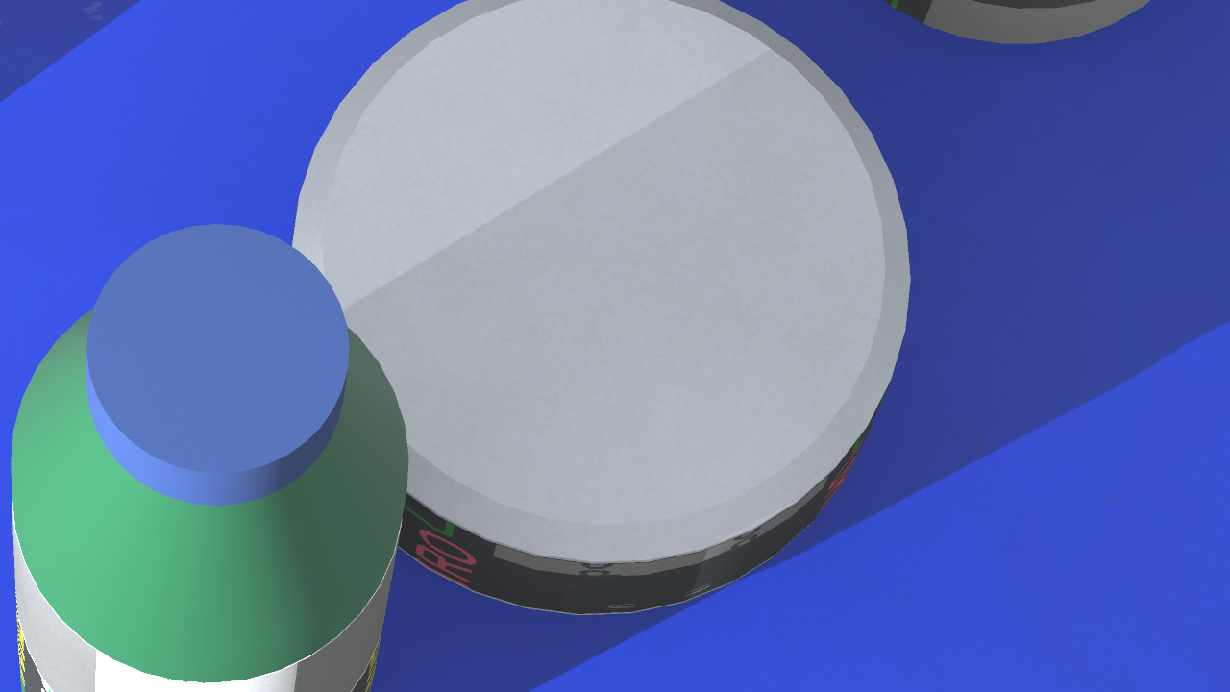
- pixel (124, 411) vs the can located at (611, 290) nearer: pixel (124, 411)
- pixel (509, 392) depth value: 77 cm
- the bottle located at (207, 481) depth from viewpoint: 65 cm
- estimated 3D distance, the bottle located at (207, 481) to the can located at (611, 290): 13 cm
- pixel (334, 580) camera distance: 69 cm
- viewer distance to pixel (723, 533): 77 cm
- estimated depth of pixel (67, 605): 69 cm
- pixel (381, 346) distance to camera: 77 cm
